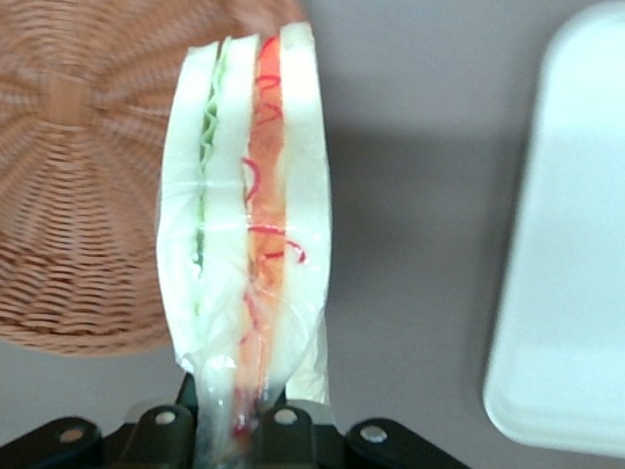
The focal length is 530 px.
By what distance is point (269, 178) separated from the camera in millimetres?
151

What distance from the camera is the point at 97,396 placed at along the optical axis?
391mm

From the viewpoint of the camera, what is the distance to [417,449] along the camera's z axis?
108mm

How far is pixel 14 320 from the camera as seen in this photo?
1.033 feet

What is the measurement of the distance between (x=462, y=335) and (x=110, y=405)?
0.852ft

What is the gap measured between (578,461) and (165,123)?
351mm

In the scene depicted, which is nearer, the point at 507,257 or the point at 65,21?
the point at 65,21

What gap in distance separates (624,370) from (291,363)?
0.294 metres

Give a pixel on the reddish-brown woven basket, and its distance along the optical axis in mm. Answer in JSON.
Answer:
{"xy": [21, 103], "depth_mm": 303}

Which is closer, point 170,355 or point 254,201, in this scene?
point 254,201

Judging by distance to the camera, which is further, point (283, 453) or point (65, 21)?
point (65, 21)

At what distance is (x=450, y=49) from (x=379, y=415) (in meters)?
0.245

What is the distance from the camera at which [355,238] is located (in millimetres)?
331

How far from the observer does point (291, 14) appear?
0.232 m

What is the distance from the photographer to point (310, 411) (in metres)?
0.131

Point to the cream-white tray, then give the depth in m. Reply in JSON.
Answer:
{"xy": [617, 226], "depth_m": 0.314}

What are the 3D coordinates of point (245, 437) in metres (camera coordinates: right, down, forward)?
(-0.016, 0.048, 0.126)

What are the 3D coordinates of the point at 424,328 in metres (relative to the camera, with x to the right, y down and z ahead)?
(0.072, 0.060, 0.350)

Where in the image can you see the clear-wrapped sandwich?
[246, 214]

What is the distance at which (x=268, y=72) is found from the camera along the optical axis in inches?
6.79
